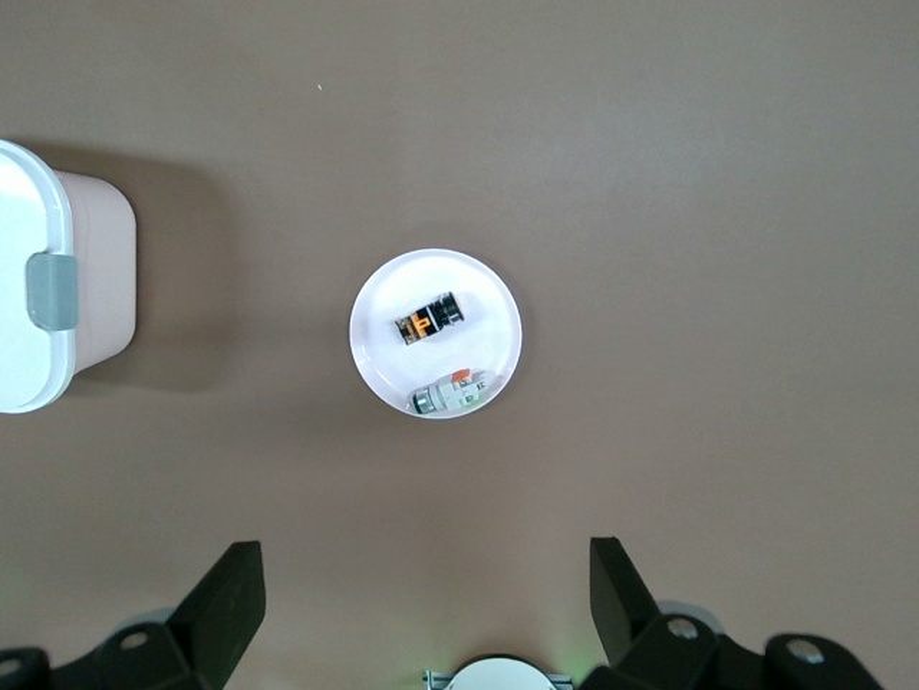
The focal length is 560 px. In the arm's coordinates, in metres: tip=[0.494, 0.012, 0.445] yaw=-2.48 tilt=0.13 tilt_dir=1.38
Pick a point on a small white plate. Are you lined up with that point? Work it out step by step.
Small white plate: at (486, 341)
Spot straight below the gripper: (488, 321)
Gap right in the picture ≈ -0.002 m
Gap up in the picture ≈ -0.022 m
Picture right, in the arm's axes = (cos(yaw), sin(yaw)) = (cos(-2.48), sin(-2.48)) = (-0.789, -0.614)
Picture up, in the arm's axes = (-sin(yaw), cos(yaw)) = (0.614, -0.789)
Move = gap right × picture right + gap up × picture up = -0.002 × (-0.789, -0.614) + (-0.022) × (0.614, -0.789) = (-0.012, 0.019) m
New position = tip + move = (0.494, 0.012) + (-0.012, 0.019) = (0.482, 0.031) m
Length of the move = √((-0.012)² + 0.019²) = 0.022 m
Lined up (within 0.02 m)? 0.022 ≥ 0.02, so no
